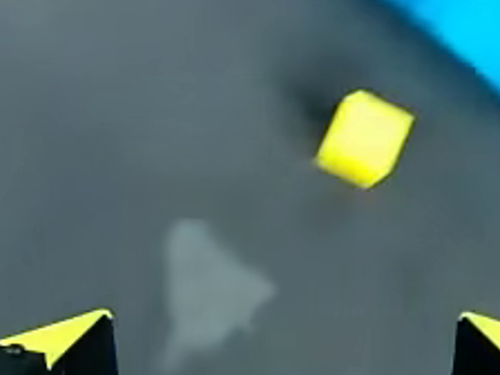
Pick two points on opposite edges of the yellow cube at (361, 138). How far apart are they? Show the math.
True size: about 3.5 cm
Opposite edges: (330, 124), (399, 156)
Size in pixels = sqrt((399 - 330)^2 + (156 - 124)^2) = 76 px
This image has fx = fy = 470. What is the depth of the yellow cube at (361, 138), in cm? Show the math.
Distance = focal length * true size / size in pixels = 470 * 3.5 / 76 = 21.6 cm
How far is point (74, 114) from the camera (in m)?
0.24
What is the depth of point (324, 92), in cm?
25.1
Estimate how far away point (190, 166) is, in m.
0.24
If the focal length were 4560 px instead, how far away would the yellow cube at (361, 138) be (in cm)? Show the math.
Distance = focal length * true size / size in pixels = 4560 * 3.5 / 76 = 210.0 cm
